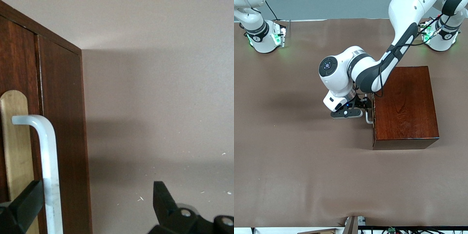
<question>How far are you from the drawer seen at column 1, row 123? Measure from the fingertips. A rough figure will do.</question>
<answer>approximately 10 cm</answer>
